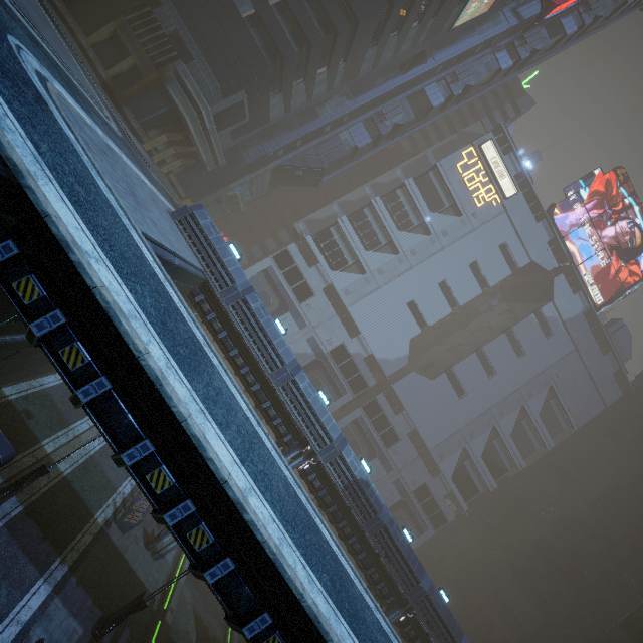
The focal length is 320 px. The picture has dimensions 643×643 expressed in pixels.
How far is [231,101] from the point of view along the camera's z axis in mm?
29500

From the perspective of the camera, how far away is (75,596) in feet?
48.1

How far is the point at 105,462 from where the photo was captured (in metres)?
21.1

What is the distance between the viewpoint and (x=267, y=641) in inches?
245

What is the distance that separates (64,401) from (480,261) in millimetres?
53343

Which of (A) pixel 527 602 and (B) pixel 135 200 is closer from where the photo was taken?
(B) pixel 135 200

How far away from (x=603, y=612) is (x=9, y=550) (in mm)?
58593

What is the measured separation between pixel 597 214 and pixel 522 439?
39.5 m

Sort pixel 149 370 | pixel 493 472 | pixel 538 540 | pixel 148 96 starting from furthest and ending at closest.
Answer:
pixel 493 472
pixel 538 540
pixel 148 96
pixel 149 370

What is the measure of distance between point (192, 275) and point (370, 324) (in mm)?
34338

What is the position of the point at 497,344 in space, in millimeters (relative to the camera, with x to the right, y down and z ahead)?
(28176, 3612, 51375)

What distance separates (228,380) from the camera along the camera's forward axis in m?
9.49

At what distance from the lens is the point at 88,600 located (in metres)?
15.1

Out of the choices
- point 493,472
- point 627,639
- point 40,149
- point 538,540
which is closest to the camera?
point 40,149

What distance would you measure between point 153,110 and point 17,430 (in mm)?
25463

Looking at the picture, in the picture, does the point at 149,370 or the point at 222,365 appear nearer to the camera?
the point at 149,370

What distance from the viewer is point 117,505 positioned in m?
19.9

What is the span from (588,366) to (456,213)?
112 ft

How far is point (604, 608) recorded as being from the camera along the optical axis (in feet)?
127

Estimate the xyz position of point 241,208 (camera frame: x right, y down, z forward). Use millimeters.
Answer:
(-11172, -15809, 44969)

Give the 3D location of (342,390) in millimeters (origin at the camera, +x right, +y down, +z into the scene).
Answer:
(3055, 10208, 47688)

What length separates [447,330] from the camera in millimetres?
73688
